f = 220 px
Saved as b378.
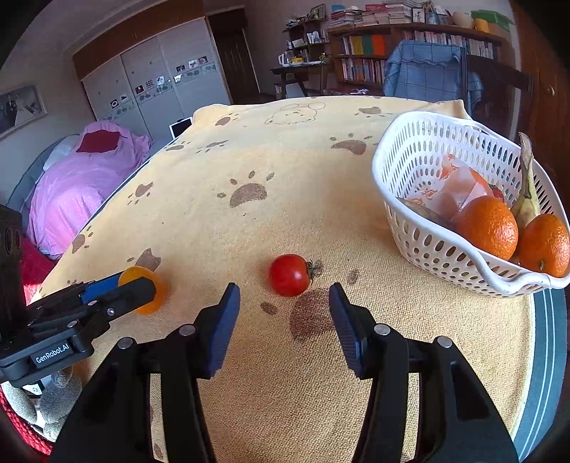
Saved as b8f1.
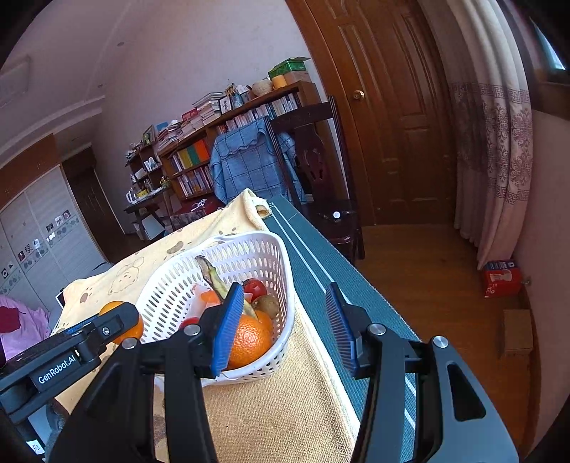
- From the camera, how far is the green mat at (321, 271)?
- 26.6 cm
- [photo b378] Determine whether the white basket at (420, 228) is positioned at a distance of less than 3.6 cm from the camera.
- no
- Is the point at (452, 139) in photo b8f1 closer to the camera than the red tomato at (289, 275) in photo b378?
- no
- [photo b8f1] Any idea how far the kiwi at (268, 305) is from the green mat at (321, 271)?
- 8.9 cm
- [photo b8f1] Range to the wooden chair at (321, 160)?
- 111.0 cm
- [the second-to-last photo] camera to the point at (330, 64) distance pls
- 162.5 cm
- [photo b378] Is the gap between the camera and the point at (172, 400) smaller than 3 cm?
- no
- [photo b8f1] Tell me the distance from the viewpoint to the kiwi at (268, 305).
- 20.6 cm
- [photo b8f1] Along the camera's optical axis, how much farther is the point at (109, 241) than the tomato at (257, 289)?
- 340.7 cm
